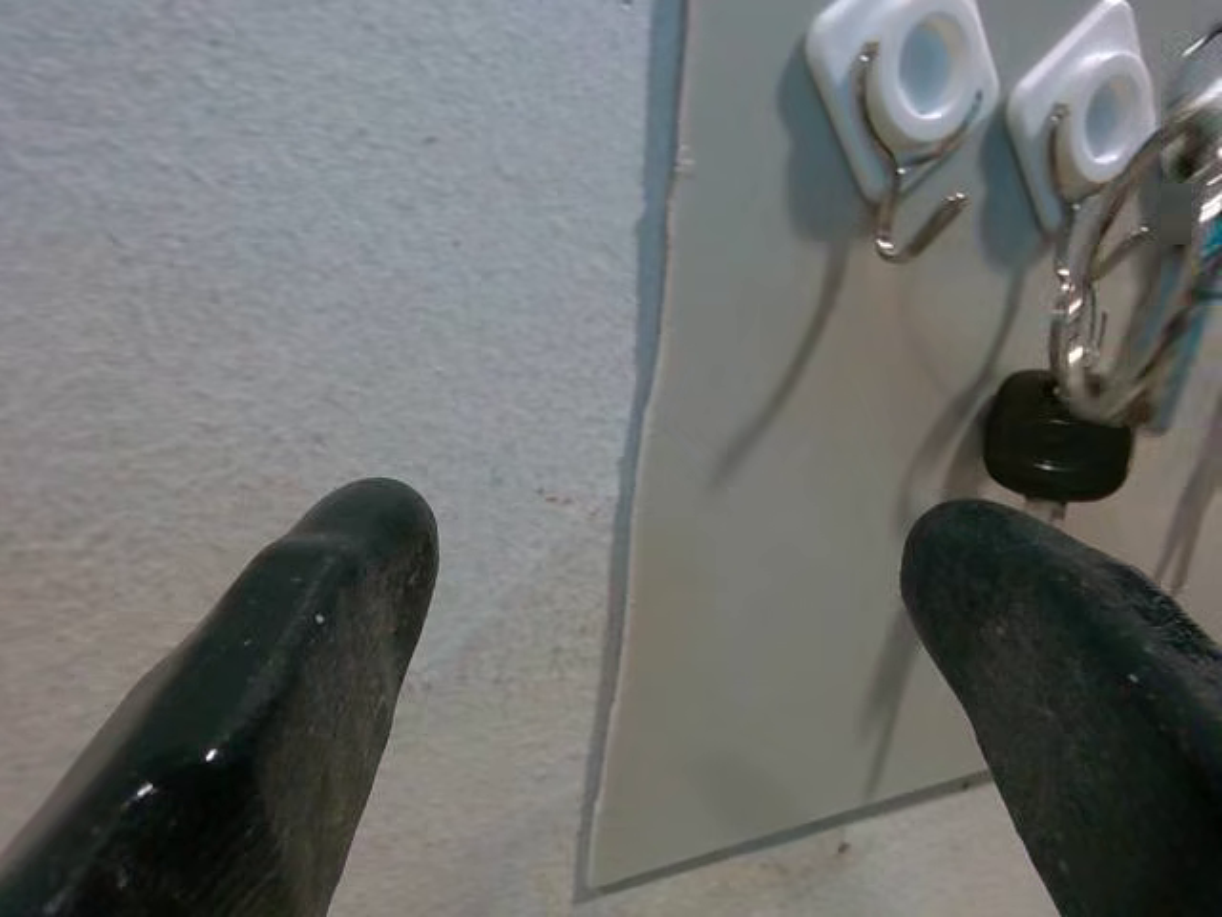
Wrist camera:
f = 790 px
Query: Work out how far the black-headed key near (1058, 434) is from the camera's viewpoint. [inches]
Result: 8.0 in
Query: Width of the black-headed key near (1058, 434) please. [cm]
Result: 2.5 cm
